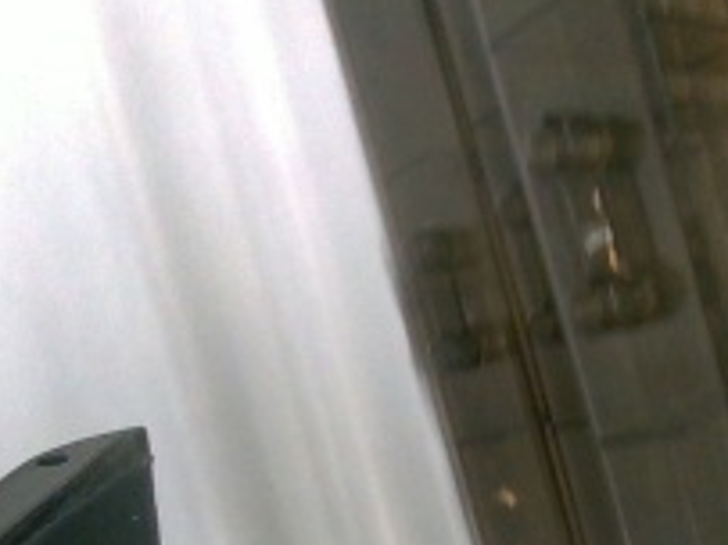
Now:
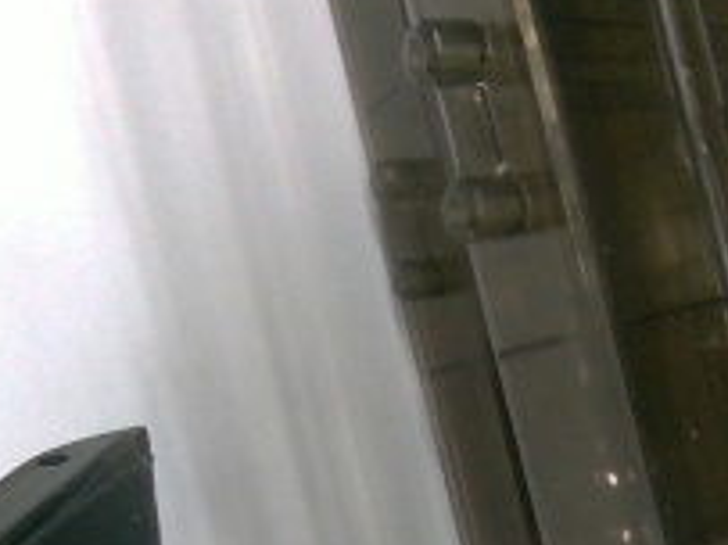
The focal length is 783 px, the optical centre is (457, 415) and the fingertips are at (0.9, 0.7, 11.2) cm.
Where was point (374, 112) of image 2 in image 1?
[394, 184]
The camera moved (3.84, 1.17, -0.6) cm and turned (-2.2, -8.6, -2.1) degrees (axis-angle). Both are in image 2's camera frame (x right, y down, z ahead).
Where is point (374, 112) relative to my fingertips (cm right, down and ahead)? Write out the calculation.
In image 1: (394, 184)
Lens distortion: small
Corrected for the turn = (394, 184) rotated by (2.2, 8.6, 2.1) degrees = (521, 151)
Shift in x = 521 - 374 = 147 px
Pixels from centre = 521 - 457 = 64 px
Depth = (focal length * move right - pixels from centre * move ahead) / shift = (783 * 3.84 - 64 * (-0.6)) / 147 = (3006.72 - (-38.4)) / 147 = 3045.12 / 147 = 20.7 cm
Right of the camera = (x - centre x) * depth / focal length = (374 - 457) * 20.7 / 783 = -2.2 cm
Down from the camera = (y - centre y) * depth / focal length = (112 - 415) * 20.7 / 783 = -8.0 cm
Offset = (right, down, depth) - fingertips = (-2.2, -8.0, 20.7) - (0.9, 0.7, 11.2) = (-3.1, -8.7, 9.5) cm
Between the fingers? no
